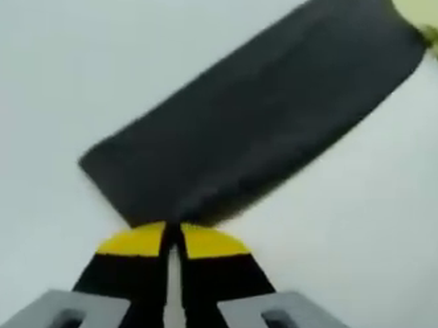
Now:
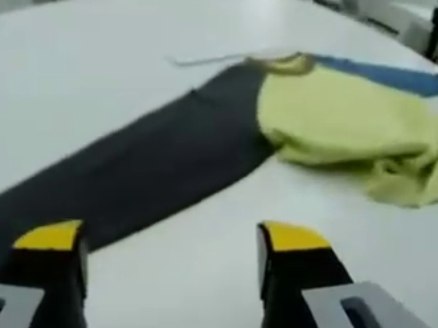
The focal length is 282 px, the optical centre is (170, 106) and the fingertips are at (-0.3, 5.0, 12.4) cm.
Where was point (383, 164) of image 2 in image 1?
out of view
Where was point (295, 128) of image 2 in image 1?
out of view
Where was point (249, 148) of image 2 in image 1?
[410, 43]
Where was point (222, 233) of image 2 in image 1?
[419, 126]
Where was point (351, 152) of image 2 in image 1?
out of view
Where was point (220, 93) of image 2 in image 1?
out of view
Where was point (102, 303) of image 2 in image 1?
[308, 220]
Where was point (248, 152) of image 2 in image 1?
[410, 46]
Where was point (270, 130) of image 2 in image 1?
[422, 25]
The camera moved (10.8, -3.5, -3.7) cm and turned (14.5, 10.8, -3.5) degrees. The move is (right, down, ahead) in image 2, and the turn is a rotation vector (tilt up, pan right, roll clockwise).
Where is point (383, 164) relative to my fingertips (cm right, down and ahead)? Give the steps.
In image 1: out of view, so can't triangulate
Depth by eye ~ 21.8 cm
Right of the camera ~ 21.2 cm
Down from the camera ~ 5.8 cm
From the fingertips = (right, down, depth) - fingertips = (21.2, 5.8, 21.8) - (-0.3, 5.0, 12.4) = (21.5, 0.8, 9.4) cm
Between the fingers? no
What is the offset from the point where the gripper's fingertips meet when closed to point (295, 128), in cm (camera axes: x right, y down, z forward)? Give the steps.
In image 1: out of view, so can't triangulate
Depth by eye ~ 27.7 cm
Right of the camera ~ 13.2 cm
Down from the camera ~ 2.4 cm
From the fingertips = (right, down, depth) - fingertips = (13.2, 2.4, 27.7) - (-0.3, 5.0, 12.4) = (13.5, -2.6, 15.3) cm
Between the fingers? no
